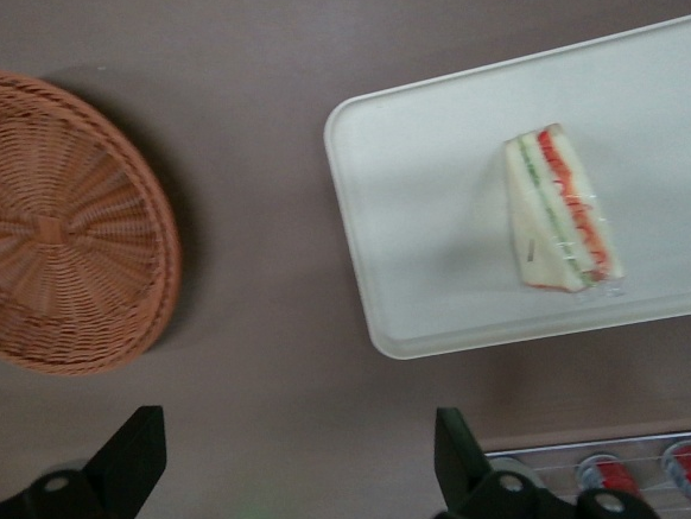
What's the length of the vector from the surface at 655,246 to the surface at 105,432 (inches)?
25.4 inches.
Order the surface at 105,432 and the surface at 682,82 by distance to the camera: which is closest?
The surface at 682,82.
How far into the scene is the surface at 450,92, counting from the camera (inches)?
15.7 inches.
